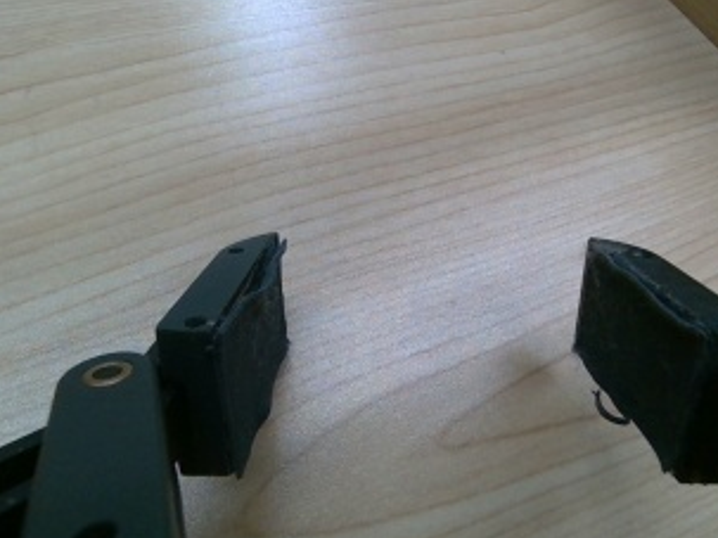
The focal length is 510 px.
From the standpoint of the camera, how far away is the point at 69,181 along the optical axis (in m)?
0.128

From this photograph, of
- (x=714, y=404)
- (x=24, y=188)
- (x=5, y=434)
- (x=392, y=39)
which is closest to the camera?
(x=714, y=404)

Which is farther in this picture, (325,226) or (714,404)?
(325,226)

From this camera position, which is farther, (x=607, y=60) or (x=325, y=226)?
(x=607, y=60)

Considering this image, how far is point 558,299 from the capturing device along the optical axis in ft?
0.404

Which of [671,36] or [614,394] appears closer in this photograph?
[614,394]

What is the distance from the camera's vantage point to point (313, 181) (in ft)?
0.440

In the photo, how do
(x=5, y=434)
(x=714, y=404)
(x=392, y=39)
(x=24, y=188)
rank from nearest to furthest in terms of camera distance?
1. (x=714, y=404)
2. (x=5, y=434)
3. (x=24, y=188)
4. (x=392, y=39)

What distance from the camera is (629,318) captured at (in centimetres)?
7.8

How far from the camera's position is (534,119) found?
0.503 feet

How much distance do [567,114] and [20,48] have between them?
6.38 inches

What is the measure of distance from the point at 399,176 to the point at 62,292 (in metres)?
0.085

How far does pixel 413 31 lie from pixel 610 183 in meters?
0.080

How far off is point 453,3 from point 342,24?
0.043 meters

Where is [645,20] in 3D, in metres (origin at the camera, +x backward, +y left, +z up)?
(-0.184, -0.107, 0.092)

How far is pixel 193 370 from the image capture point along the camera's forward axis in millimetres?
66

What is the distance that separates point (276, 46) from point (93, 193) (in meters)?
0.071

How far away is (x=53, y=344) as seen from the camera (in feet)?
0.353

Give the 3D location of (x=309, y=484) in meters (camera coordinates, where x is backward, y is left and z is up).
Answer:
(-0.098, 0.009, -0.041)

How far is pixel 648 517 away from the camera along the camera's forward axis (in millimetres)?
100

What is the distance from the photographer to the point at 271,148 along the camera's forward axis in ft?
0.455

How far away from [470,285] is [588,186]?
0.167 ft

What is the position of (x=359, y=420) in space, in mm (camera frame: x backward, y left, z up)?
(-105, 0, -31)
